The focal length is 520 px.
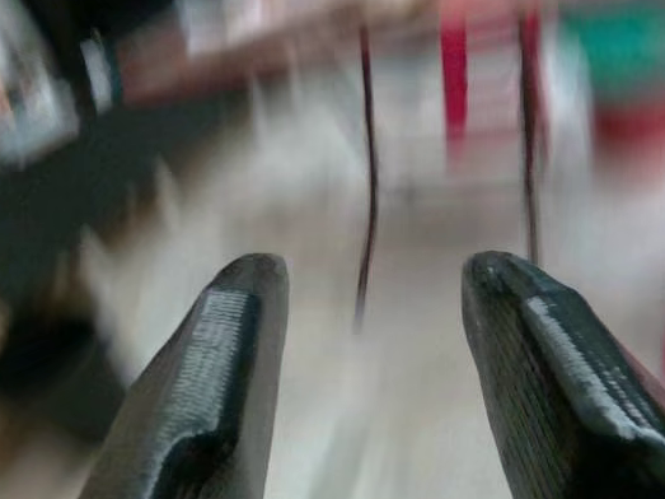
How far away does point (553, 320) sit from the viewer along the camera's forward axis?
0.069 m

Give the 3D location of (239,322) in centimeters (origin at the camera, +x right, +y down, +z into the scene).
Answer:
(-1.2, 1.0, 6.9)

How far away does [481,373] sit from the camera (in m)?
0.096

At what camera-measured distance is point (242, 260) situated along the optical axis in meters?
0.089

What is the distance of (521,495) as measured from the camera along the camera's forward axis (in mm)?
76

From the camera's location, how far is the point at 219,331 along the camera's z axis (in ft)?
0.220

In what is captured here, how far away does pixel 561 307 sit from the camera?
2.80 inches

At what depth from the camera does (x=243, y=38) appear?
33.56 inches

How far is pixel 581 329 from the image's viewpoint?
66mm

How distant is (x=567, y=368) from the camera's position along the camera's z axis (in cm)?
6.2

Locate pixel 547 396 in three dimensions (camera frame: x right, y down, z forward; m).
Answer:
(0.027, 0.018, 0.064)
